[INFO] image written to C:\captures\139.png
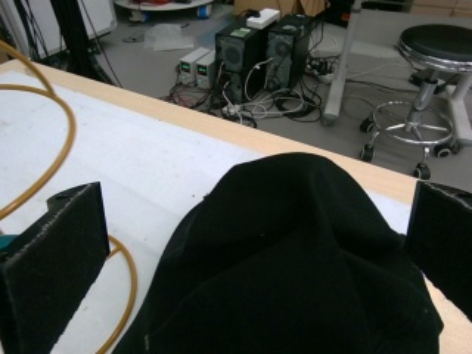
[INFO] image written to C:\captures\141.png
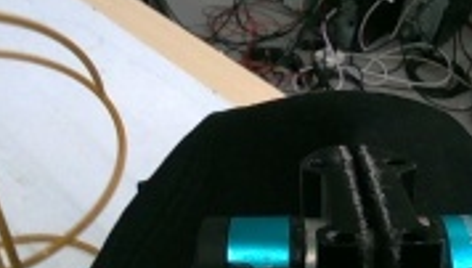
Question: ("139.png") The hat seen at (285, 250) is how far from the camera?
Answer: 150 mm.

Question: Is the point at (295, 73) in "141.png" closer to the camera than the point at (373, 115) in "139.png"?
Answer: No.

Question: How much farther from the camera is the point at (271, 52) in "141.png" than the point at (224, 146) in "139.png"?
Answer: 1303 mm.

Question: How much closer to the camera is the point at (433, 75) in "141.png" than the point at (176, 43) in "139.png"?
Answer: 595 mm.

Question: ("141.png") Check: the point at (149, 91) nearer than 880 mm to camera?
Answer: Yes.

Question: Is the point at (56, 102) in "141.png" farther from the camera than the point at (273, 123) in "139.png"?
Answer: No.

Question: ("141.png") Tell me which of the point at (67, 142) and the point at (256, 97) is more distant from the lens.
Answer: The point at (256, 97).

